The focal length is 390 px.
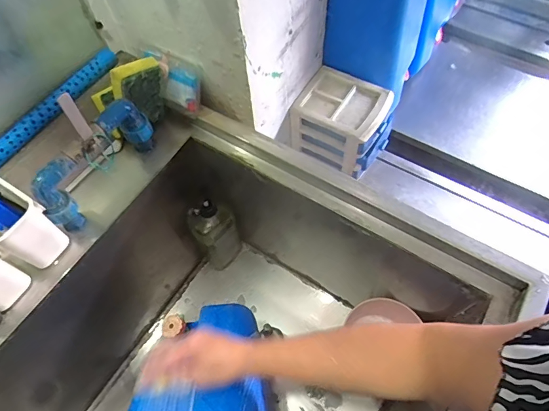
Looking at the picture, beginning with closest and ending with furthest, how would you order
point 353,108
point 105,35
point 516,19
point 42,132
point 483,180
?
point 42,132
point 105,35
point 353,108
point 483,180
point 516,19

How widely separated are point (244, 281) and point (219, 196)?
0.839 ft

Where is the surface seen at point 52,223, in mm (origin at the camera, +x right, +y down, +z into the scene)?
(-308, 25, 546)

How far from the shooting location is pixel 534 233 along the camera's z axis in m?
0.834

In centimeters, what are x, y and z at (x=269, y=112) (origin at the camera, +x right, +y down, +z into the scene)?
(-0.9, -16.9, 71.1)

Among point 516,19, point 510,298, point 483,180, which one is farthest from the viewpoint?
point 516,19

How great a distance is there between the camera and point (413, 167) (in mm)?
892

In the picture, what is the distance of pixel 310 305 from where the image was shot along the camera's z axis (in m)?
0.951

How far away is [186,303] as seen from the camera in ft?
3.124

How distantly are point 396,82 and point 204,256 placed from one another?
0.613 m

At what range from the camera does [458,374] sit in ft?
1.243

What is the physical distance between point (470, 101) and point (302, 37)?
0.523 metres

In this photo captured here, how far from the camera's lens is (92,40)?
2.091 feet

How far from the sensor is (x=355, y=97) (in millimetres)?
797

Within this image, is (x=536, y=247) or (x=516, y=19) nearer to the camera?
(x=536, y=247)

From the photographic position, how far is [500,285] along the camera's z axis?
53.5cm

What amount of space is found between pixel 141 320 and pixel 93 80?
21.88 inches

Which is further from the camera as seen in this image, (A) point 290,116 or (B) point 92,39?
(A) point 290,116

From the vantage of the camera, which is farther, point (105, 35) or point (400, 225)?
point (105, 35)

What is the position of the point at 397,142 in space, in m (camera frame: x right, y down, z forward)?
(0.309, -0.158, 0.986)

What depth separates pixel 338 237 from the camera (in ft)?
3.143

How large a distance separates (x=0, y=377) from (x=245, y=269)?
574mm

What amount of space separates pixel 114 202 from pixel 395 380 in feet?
1.594
